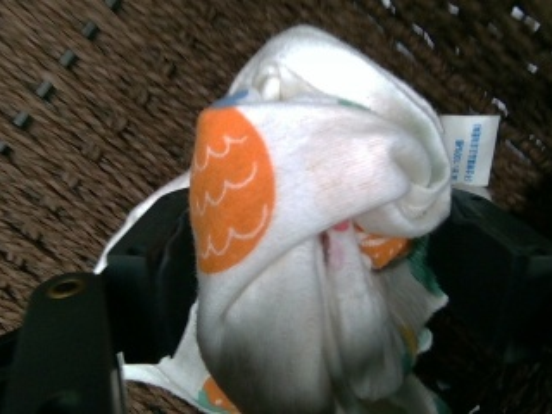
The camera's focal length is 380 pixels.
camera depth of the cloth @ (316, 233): 6.4 centimeters.
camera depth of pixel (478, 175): 10.7 centimeters.
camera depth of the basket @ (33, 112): 12.8 centimeters.
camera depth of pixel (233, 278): 6.4 centimeters.
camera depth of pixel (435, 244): 8.8 centimeters.
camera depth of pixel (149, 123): 12.9 centimeters.
